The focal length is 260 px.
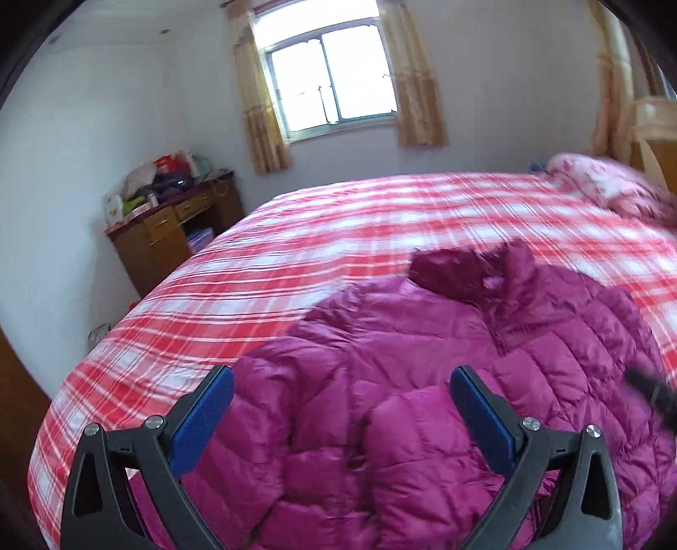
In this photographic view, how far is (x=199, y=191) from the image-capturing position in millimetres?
1761

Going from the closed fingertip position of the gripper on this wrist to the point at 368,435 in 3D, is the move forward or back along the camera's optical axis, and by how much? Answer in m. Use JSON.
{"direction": "forward", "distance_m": 0.032}

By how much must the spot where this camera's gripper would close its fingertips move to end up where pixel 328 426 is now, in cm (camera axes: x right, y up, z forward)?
(-0.9, -6.6, 4.7)

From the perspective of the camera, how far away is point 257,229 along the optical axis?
0.811m

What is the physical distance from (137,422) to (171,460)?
30.4cm

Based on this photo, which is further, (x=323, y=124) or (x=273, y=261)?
(x=323, y=124)

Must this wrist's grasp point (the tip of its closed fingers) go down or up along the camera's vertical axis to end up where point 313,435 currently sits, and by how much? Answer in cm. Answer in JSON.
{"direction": "down", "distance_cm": 7.6}

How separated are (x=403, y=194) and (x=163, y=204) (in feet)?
5.172

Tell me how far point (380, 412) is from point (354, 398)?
24 millimetres

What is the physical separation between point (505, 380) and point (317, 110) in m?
2.287

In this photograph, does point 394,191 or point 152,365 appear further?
point 394,191

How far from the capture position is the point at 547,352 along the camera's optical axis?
185 millimetres

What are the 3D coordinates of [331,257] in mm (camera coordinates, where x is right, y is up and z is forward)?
(-17, 68, 507)

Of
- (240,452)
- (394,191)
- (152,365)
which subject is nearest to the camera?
(240,452)

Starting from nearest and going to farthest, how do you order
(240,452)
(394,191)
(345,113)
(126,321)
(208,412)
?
(208,412), (240,452), (126,321), (394,191), (345,113)

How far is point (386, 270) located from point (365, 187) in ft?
2.415

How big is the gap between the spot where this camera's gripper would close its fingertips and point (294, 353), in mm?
112

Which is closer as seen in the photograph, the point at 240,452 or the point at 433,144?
the point at 240,452

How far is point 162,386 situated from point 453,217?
0.681 metres

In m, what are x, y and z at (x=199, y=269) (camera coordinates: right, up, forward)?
(-0.374, 0.060, 0.617)

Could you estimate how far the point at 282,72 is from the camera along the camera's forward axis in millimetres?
1618

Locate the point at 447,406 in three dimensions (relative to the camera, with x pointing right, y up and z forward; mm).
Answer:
(85, -91, 181)

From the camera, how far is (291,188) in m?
2.123

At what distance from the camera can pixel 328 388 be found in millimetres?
206

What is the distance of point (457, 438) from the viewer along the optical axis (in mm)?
155

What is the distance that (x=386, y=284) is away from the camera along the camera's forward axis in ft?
1.071

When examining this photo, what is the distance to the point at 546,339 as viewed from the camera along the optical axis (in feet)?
0.651
